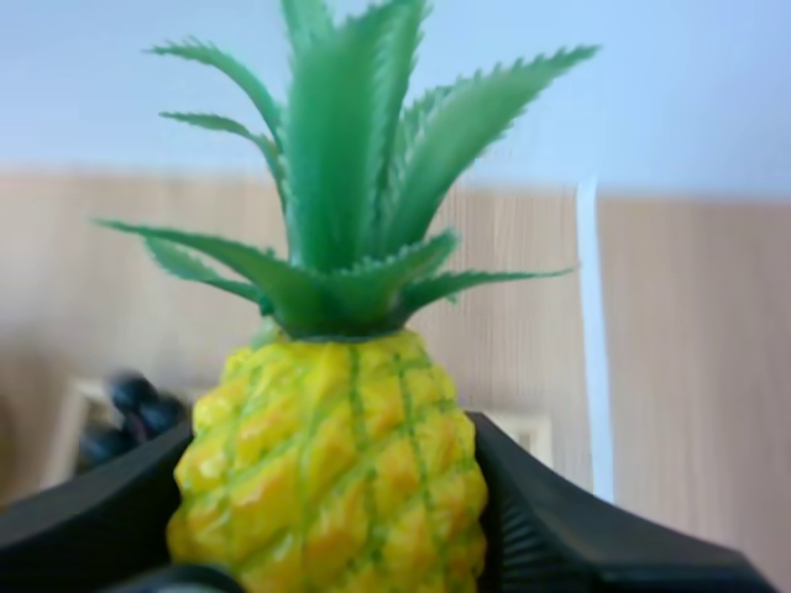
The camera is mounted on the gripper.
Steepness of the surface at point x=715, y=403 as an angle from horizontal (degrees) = 0
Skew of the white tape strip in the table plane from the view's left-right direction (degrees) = 87
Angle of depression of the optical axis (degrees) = 73
